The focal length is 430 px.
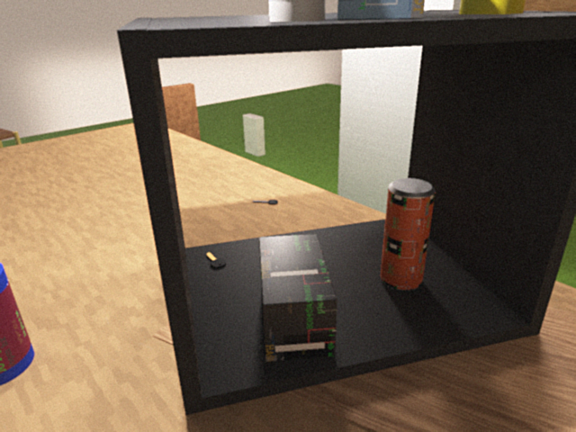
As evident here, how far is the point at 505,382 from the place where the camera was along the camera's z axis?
0.434 m

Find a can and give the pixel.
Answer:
(406, 233)

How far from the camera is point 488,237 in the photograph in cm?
53.3

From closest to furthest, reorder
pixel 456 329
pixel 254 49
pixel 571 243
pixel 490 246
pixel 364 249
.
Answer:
pixel 254 49 < pixel 456 329 < pixel 490 246 < pixel 364 249 < pixel 571 243

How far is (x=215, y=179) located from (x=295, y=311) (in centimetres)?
59.0

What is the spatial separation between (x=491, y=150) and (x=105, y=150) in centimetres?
98.4

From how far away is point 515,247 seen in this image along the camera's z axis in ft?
1.610

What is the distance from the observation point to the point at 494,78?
0.487 meters

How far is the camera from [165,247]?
0.328 metres

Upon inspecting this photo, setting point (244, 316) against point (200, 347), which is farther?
point (244, 316)

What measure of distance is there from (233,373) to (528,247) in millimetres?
340

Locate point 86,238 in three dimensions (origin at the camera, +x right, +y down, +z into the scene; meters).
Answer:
(-0.335, 0.038, 0.723)

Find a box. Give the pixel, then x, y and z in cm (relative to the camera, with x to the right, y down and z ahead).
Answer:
(297,299), at (0.9, 8.0, 41.7)

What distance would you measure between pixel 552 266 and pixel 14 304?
55.9cm

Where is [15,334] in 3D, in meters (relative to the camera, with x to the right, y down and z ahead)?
(-0.280, 0.122, 0.447)

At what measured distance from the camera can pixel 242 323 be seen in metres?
0.496

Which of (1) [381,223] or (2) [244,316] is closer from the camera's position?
(2) [244,316]

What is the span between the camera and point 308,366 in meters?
0.436

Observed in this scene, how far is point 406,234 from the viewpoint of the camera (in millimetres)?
506
